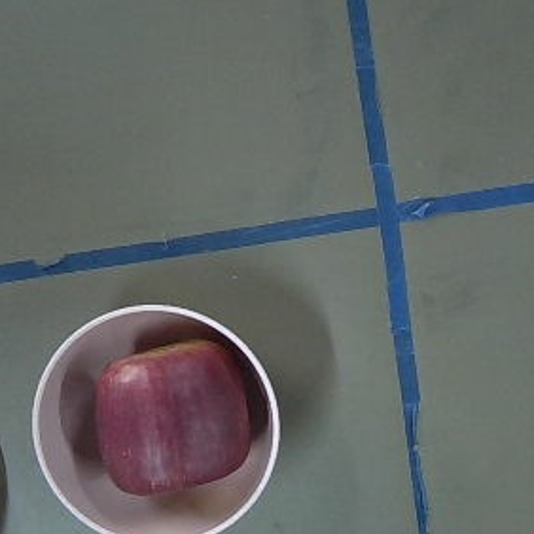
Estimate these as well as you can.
A gripper closing on the apple needs an opening of about 71 mm.
The estimated distance from the apple @ (171, 402) to the bowl @ (192, 516) is 68 mm.
